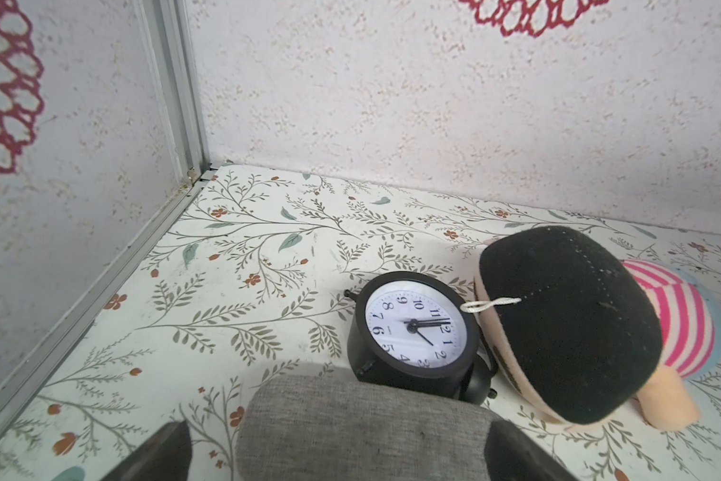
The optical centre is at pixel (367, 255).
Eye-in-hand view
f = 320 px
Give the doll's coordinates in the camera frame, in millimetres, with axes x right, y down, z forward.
(127, 39, 181)
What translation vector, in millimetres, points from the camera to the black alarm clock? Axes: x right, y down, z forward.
(43, 48, 216)
